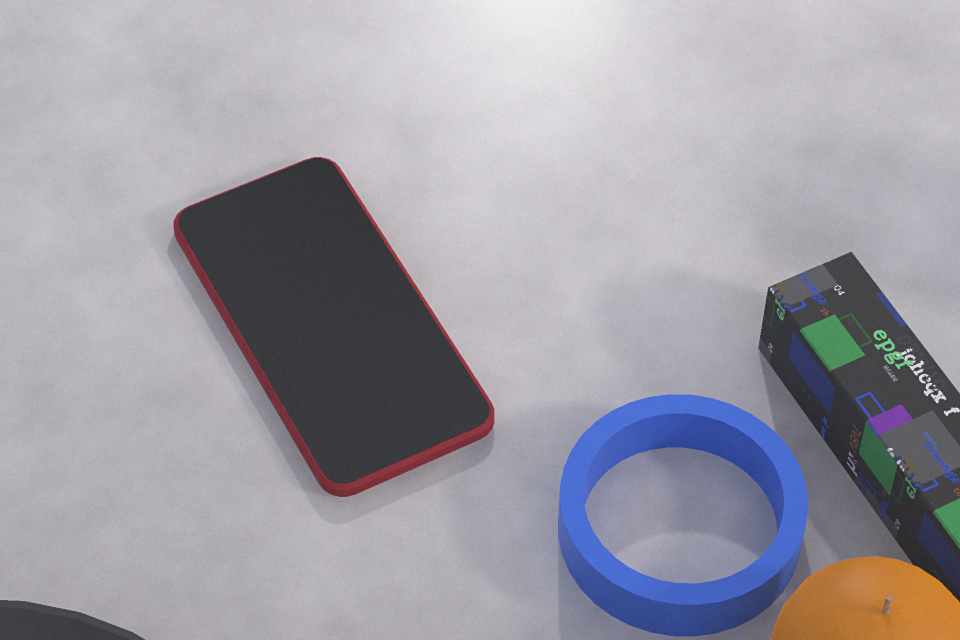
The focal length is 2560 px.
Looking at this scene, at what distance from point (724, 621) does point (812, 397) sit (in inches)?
4.10

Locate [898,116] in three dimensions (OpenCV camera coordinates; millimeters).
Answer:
(182, -89, 1114)

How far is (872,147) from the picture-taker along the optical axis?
1.103 m

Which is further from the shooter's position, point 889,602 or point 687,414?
point 687,414

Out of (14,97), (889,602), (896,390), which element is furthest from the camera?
(14,97)

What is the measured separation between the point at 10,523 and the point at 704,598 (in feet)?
0.882

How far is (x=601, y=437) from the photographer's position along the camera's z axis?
985 mm

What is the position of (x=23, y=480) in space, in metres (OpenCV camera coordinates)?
(-0.178, 0.063, 1.000)

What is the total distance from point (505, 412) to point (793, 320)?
120 millimetres

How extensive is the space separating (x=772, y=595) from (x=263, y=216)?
0.270 meters

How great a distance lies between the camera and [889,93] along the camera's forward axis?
112.1 centimetres

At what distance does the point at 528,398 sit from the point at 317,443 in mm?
88

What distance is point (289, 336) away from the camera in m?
1.032

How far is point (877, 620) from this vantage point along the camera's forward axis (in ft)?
2.915

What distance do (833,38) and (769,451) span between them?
0.241 meters

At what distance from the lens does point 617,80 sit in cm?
112.5

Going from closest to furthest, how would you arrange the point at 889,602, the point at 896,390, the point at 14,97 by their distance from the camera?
the point at 889,602 < the point at 896,390 < the point at 14,97

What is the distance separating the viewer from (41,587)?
3.189 ft

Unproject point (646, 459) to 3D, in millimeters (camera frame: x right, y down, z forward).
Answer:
(66, 55, 1008)

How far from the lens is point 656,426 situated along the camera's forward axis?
0.998 meters

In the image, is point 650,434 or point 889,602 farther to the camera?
point 650,434

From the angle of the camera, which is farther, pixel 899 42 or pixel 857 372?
pixel 899 42

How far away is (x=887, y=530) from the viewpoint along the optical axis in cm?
98.9
